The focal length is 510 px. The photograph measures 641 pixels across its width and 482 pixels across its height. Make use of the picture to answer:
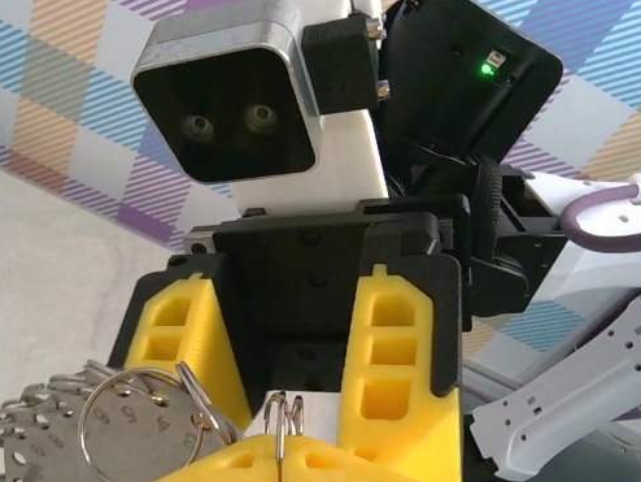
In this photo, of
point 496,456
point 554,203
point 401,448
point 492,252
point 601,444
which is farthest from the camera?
point 601,444

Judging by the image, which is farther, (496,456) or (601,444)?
(601,444)

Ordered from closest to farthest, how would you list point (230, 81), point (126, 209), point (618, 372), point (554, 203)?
1. point (230, 81)
2. point (554, 203)
3. point (618, 372)
4. point (126, 209)

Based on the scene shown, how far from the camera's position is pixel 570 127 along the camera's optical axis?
2.159 ft

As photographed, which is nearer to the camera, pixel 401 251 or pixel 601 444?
pixel 401 251

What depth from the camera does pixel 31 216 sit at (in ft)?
2.039

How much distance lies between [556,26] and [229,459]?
649 millimetres

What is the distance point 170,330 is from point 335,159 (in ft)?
0.237

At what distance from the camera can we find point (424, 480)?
0.103 metres

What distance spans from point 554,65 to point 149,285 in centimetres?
17.6

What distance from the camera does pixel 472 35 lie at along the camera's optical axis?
194mm

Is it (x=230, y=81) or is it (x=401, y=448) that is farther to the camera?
(x=230, y=81)

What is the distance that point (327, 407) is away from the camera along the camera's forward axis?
2.051 feet

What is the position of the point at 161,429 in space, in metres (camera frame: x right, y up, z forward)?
(-0.038, -0.045, 0.117)

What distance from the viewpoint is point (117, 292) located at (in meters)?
0.597

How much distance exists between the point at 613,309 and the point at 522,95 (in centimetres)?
69.2

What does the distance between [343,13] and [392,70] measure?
8.3cm

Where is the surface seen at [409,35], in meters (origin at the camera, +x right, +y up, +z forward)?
(0.034, 0.079, 0.205)

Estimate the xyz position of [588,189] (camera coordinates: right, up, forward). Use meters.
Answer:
(0.153, 0.029, 0.307)

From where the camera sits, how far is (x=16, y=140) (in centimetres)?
71.3

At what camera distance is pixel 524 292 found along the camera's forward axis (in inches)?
10.08

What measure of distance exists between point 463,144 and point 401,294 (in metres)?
0.111

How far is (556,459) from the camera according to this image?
76.9 cm
